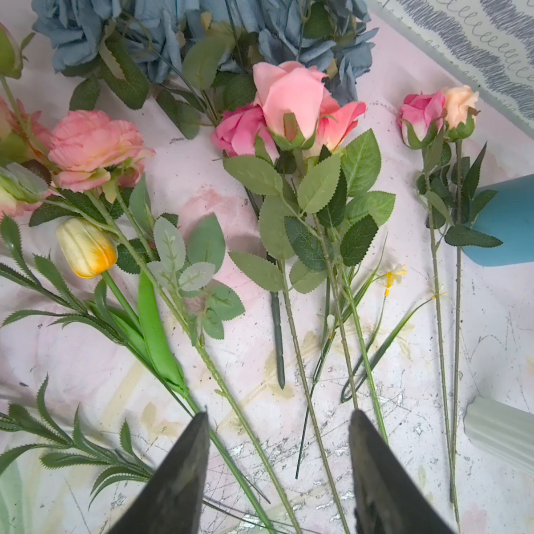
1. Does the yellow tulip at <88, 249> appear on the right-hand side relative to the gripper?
no
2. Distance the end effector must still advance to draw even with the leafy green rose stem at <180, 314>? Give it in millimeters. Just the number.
140
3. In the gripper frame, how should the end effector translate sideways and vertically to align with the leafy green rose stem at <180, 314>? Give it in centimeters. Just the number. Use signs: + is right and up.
(-8.2, -6.1)
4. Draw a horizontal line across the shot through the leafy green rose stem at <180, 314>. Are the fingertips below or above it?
below
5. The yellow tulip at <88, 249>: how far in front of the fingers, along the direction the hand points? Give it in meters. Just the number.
0.137
